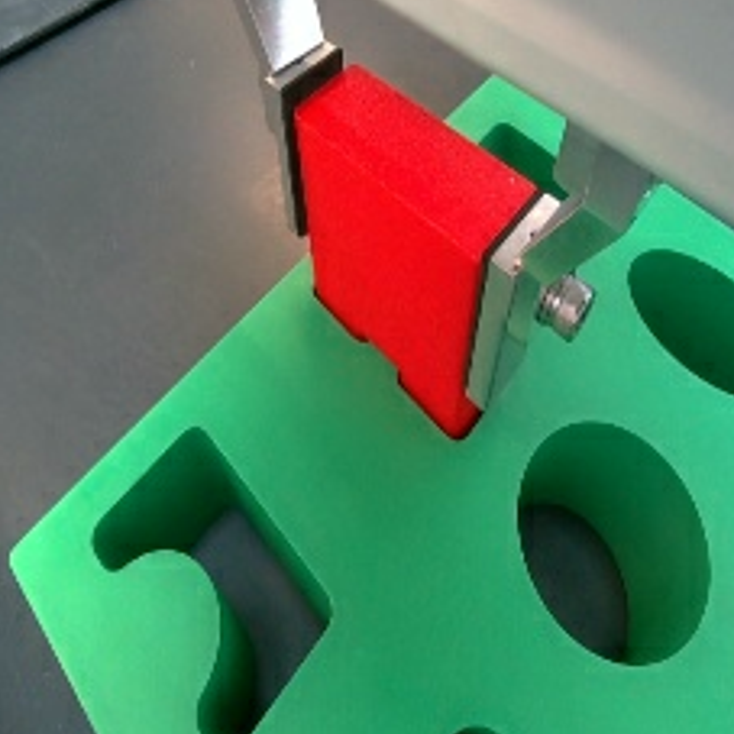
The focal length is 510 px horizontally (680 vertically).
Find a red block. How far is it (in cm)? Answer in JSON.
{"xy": [409, 215], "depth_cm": 12.1}
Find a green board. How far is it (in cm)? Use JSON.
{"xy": [667, 425], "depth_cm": 15.4}
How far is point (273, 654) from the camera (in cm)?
17.2
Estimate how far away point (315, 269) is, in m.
0.168
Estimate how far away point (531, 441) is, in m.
0.151
